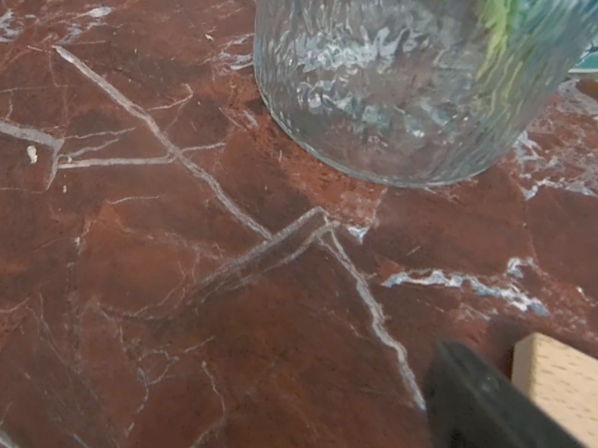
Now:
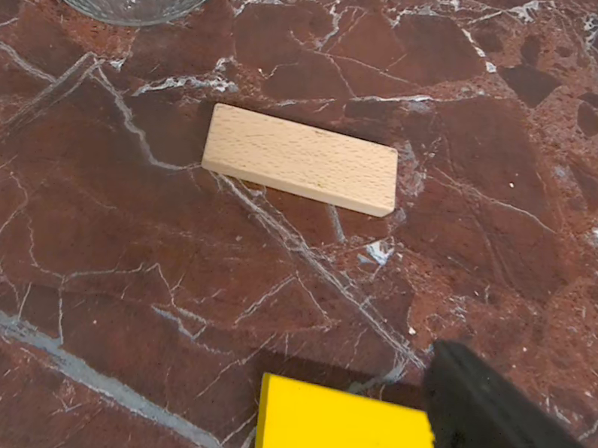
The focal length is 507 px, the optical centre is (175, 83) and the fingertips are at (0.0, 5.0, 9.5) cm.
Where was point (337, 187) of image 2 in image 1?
out of view
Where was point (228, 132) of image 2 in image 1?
[567, 390]
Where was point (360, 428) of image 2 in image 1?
out of view
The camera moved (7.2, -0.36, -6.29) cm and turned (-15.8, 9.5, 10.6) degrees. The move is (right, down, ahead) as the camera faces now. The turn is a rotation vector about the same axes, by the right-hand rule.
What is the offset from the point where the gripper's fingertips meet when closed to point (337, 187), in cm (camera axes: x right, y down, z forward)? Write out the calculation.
In image 1: out of view, so can't triangulate
Estimated depth ≈ 23.5 cm
Right of the camera ≈ 7.5 cm
Down from the camera ≈ 4.5 cm
Offset = (right, down, depth) - fingertips = (7.5, 4.5, 23.5) - (0.0, 5.0, 9.5) = (7.5, -0.5, 14.0) cm
Between the fingers? no
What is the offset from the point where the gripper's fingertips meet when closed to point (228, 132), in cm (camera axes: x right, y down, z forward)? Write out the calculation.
In image 1: (567, 390)
Lens distortion: small
Without the rotation = (567, 390) rotated by (15.8, -9.5, -10.6) degrees = (447, 150)
Shift in x = 447 - 228 = 219 px
Pixels from centre = 447 - 175 = 272 px
Depth = (focal length × move right - pixels from centre × move ahead) / shift = (507 × 7.2 - 272 × (-6.29)) / 219 = (3650.4 - (-1710.88)) / 219 = 5361.28 / 219 = 24.5 cm
Right of the camera ≈ 2.6 cm
Down from the camera ≈ 2.2 cm
Offset = (right, down, depth) - fingertips = (2.6, 2.2, 24.5) - (0.0, 5.0, 9.5) = (2.6, -2.8, 15.0) cm
Between the fingers? no
